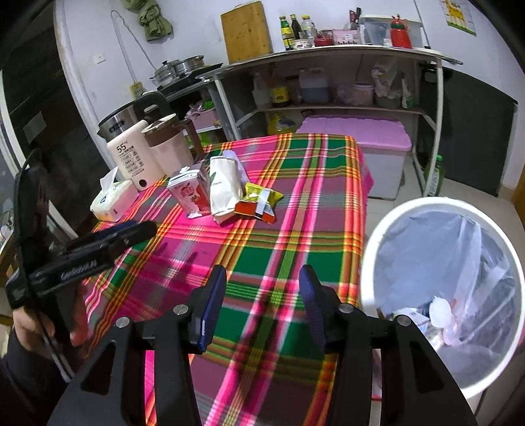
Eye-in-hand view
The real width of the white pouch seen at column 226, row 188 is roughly 1.7 inches.
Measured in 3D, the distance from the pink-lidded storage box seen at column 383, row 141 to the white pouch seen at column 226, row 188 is 28.7 inches.
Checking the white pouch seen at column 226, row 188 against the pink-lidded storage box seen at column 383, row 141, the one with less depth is the white pouch.
